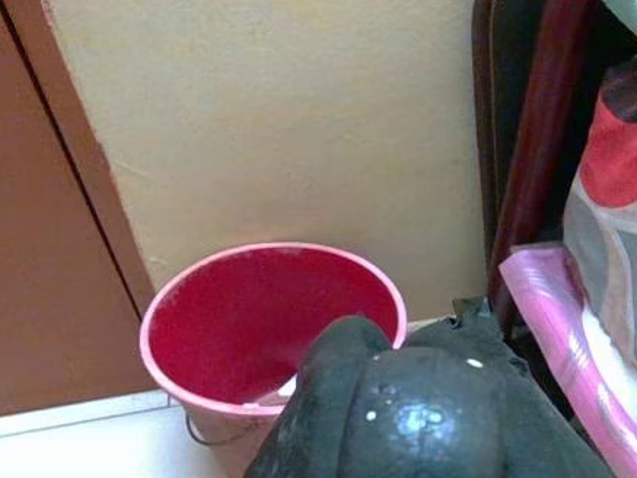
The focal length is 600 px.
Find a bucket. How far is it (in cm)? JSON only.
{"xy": [228, 332], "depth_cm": 80.5}
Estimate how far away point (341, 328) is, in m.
0.085
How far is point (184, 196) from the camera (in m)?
0.721
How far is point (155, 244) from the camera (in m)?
0.762
